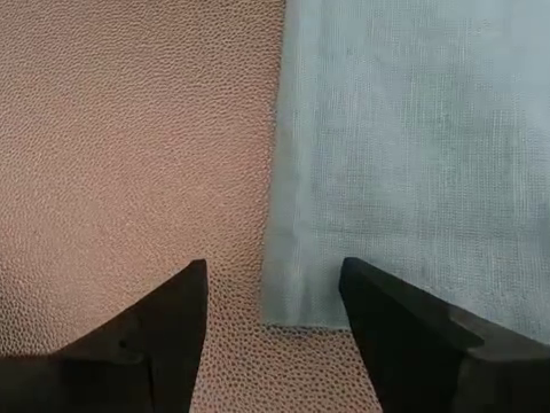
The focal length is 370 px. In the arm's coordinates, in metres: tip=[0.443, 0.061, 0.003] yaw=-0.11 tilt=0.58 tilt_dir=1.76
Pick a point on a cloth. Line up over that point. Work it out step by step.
Cloth: at (439, 155)
Where the gripper would land: (278, 273)
Offset right in the image ≈ 0.049 m
Offset up in the image ≈ 0.036 m
Image right, in the arm's axes = (cos(yaw), sin(yaw)) = (cos(-0.11), sin(-0.11)) = (0.994, -0.110)
Image up, in the arm's axes = (-sin(yaw), cos(yaw)) = (0.110, 0.994)
Move = offset right × image right + offset up × image up = 0.049 × (0.994, -0.110) + 0.036 × (0.110, 0.994) = (0.053, 0.030) m
New position = tip + move = (0.443, 0.061) + (0.053, 0.030) = (0.496, 0.091) m
Length of the move = √(0.053² + 0.030²) = 0.061 m
Already lined up (within 0.02 m)? 0.061 ≥ 0.02, so no
